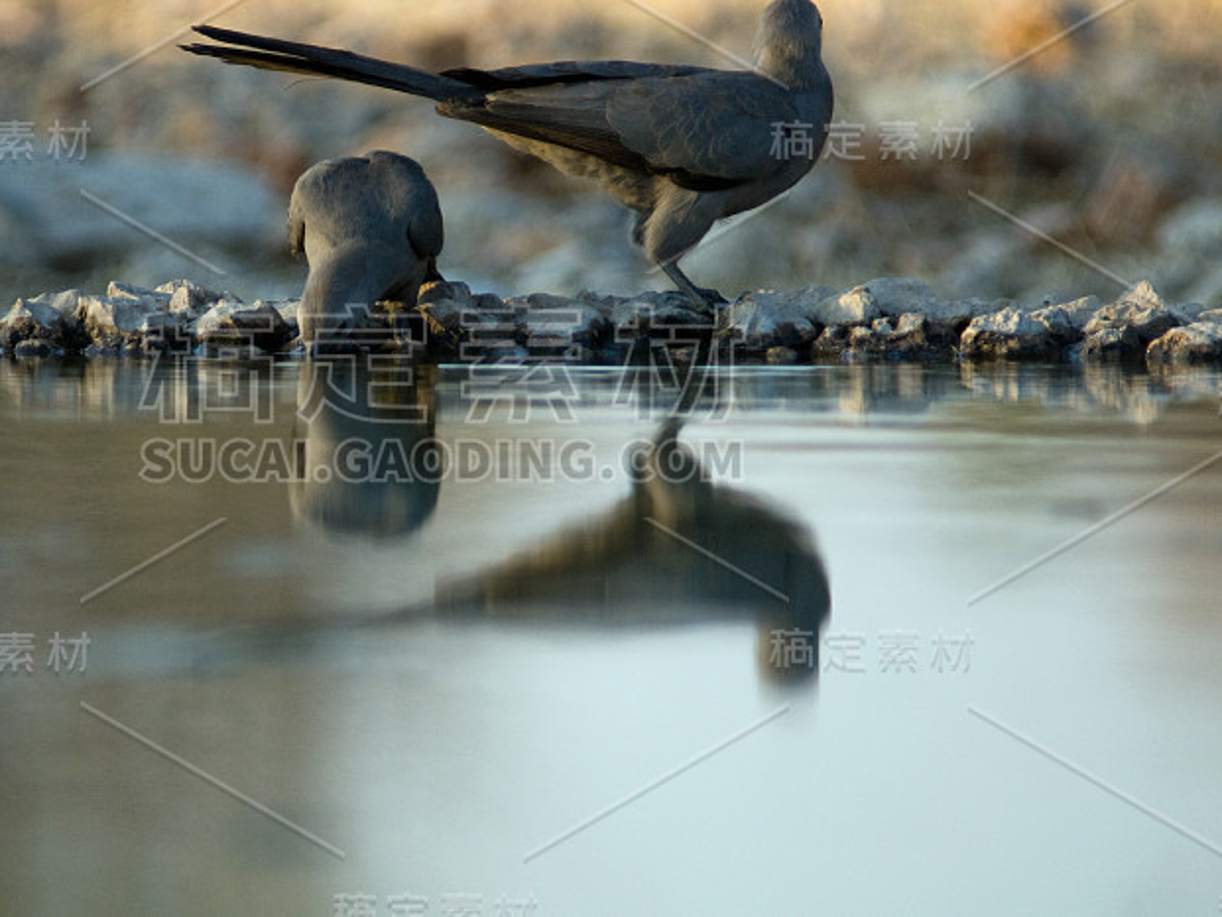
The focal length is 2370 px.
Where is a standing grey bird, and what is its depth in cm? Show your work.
Location: (626, 121)
Edge pixels: (189, 50), (821, 144)
Size in the image = sqrt((821 - 189)^2 + (144 - 50)^2) = 639 px
True size ≈ 41.0 cm
Distance = focal length * true size / size in the image = 2370 * 41.0 / 639 = 152.1 cm
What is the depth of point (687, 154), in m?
1.505
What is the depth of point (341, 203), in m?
1.578
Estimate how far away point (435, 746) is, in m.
0.785
